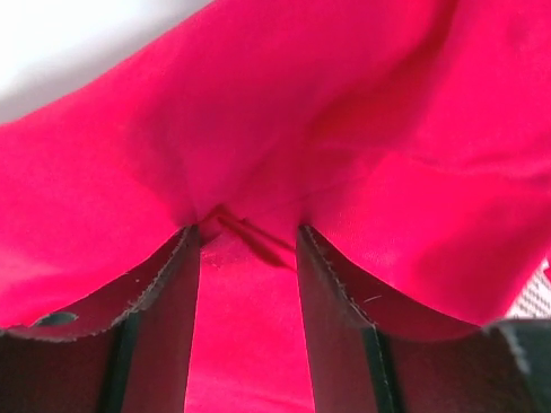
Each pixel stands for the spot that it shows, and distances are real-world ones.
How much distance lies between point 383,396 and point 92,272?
130 millimetres

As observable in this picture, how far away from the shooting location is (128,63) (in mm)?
117

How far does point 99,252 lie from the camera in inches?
6.11

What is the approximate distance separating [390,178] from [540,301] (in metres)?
0.070

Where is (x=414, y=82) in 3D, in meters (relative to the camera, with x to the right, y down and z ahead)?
(0.038, -0.034, 0.123)

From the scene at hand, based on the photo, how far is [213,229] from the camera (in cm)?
15.1

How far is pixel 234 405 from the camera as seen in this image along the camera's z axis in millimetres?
208

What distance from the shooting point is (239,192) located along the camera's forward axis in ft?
0.472

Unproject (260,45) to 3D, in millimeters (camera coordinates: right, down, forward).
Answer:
(-4, -42, 116)

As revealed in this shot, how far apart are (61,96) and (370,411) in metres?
0.116

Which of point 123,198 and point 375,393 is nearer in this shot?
point 375,393

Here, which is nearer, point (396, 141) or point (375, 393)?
point (375, 393)

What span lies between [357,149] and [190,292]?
0.065 meters

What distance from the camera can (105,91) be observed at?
0.402 feet

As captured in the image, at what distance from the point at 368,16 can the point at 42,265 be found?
138 mm

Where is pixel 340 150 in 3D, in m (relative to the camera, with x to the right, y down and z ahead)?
(0.019, -0.017, 0.134)

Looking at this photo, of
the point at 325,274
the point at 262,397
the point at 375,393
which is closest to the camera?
the point at 375,393

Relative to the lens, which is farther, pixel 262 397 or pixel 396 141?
pixel 262 397

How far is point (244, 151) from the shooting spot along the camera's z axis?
0.445 feet

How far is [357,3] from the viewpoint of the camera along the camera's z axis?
111mm

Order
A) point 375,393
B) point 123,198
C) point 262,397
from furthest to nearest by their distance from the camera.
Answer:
point 262,397 → point 123,198 → point 375,393

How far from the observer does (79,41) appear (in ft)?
0.379

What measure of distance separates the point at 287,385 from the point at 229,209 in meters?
0.090
